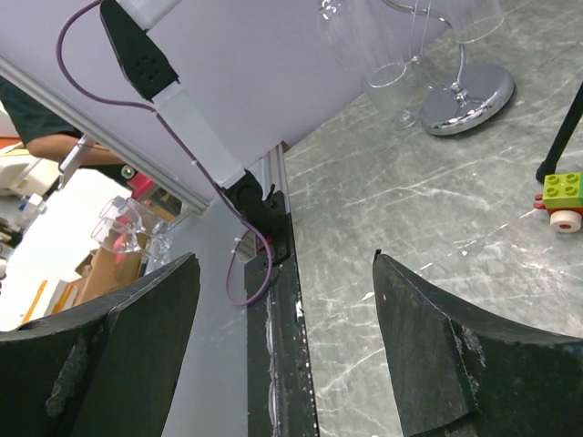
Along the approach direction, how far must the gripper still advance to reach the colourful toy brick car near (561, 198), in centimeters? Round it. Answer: Around 17 centimeters to go.
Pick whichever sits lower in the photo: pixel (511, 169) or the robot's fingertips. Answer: In the photo, the robot's fingertips appear lower than pixel (511, 169).
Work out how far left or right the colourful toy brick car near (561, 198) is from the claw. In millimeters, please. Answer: 276 millimeters right to line up with the colourful toy brick car near (561, 198).
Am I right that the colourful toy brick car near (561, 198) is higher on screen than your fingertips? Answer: Yes.
